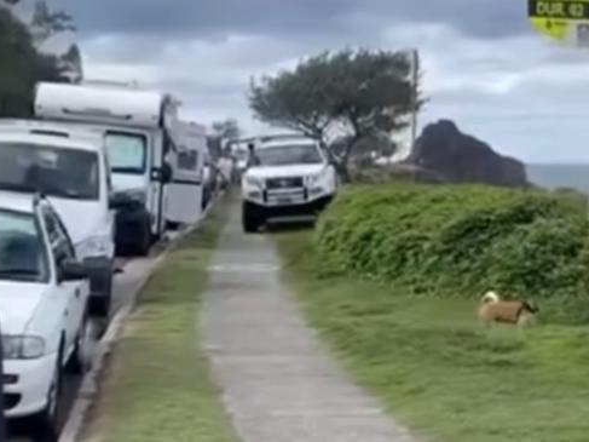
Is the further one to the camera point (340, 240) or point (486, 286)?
point (340, 240)

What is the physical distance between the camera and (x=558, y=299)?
16298mm

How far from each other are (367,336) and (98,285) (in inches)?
113

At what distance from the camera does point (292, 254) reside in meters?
29.1

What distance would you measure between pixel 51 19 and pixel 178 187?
31658 mm

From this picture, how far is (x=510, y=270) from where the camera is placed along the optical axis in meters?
17.6

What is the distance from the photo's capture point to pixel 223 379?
13.3m

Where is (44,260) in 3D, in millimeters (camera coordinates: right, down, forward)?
(-1721, 274, 13558)

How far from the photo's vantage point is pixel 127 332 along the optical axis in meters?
16.8

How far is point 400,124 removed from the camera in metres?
61.1

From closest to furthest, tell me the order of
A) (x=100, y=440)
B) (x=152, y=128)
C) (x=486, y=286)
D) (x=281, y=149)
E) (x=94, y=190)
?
(x=100, y=440) < (x=486, y=286) < (x=94, y=190) < (x=152, y=128) < (x=281, y=149)

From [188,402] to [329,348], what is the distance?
329 centimetres

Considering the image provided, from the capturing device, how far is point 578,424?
10.4 m

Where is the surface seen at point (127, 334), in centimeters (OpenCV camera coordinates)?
(-140, 95, 1654)

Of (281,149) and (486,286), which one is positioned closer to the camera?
(486,286)

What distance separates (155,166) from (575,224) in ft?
48.2

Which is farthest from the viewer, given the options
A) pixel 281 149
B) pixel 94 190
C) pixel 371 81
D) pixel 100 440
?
pixel 371 81

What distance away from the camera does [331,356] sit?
14568mm

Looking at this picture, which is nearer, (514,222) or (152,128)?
(514,222)

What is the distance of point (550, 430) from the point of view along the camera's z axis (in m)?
10.2

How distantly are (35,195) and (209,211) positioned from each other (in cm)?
3384

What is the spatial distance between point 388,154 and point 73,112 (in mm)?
30239

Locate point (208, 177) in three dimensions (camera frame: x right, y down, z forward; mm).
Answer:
(-2375, -1204, 54478)
